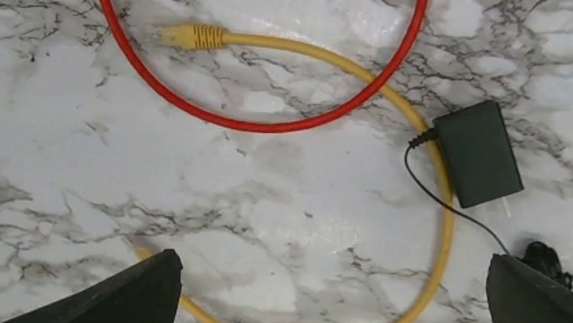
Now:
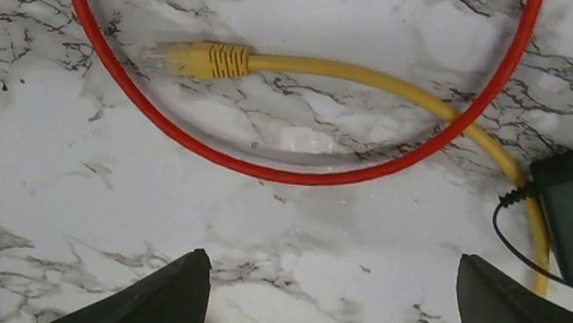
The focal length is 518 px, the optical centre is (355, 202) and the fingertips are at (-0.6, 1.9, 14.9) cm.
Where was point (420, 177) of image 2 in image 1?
[350, 131]
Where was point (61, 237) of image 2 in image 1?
[57, 190]
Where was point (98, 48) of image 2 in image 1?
[112, 25]
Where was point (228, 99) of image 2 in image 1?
[205, 69]
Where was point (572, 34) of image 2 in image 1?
[454, 20]
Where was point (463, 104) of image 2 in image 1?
[380, 71]
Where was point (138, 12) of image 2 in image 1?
[144, 2]
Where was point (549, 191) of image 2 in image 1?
[444, 134]
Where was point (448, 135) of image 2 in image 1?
[369, 91]
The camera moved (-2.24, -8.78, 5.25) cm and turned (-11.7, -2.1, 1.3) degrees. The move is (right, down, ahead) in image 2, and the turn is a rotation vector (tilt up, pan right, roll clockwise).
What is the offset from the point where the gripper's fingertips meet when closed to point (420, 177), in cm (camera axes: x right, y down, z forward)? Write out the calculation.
Same point in image 1: (350, 131)
Lens distortion: small
With the camera's turn undone = (350, 131) rotated by (11.7, 2.1, -1.3) degrees = (366, 18)
Disparity in y = 18 − 177 = -159 px
Pixels from centre = 18 − 202 = -184 px
Depth = (focal length × move down − pixels from centre × move ahead) ÷ disparity = (518 × (-8.78) − (-184) × 5.25) ÷ (-159) = (-4548.04 − (-966)) ÷ (-159) = -3582.04 ÷ (-159) = 22.5 cm
Right of the camera = (x − centre x) × depth ÷ focal length = (420 − 355) × 22.5 ÷ 518 = 2.8 cm
Down from the camera = (y − centre y) × depth ÷ focal length = (177 − 202) × 22.5 ÷ 518 = -1.1 cm
From the fingertips = (right, down, depth) − fingertips = (2.8, -1.1, 22.5) − (-0.6, 1.9, 14.9) = (3.4, -3.0, 7.6) cm
Between the fingers? no
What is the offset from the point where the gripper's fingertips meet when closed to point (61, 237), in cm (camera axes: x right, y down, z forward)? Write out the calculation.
Same point in image 1: (57, 190)
Lens distortion: small
With the camera's turn undone = (57, 190) rotated by (11.7, 2.1, -1.3) degrees = (74, 90)
Disparity in y = 90 − 237 = -147 px
Pixels from centre = 90 − 202 = -112 px
Depth = (focal length × move down − pixels from centre × move ahead) ÷ disparity = (518 × (-8.78) − (-112) × 5.25) ÷ (-147) = (-4548.04 − (-588)) ÷ (-147) = -3960.04 ÷ (-147) = 26.9 cm
Right of the camera ≈ -15.4 cm
Down from the camera ≈ 1.9 cm
From the fingertips = (right, down, depth) − fingertips = (-15.4, 1.9, 26.9) − (-0.6, 1.9, 14.9) = (-14.8, 0.0, 12.0) cm
Between the fingers? no
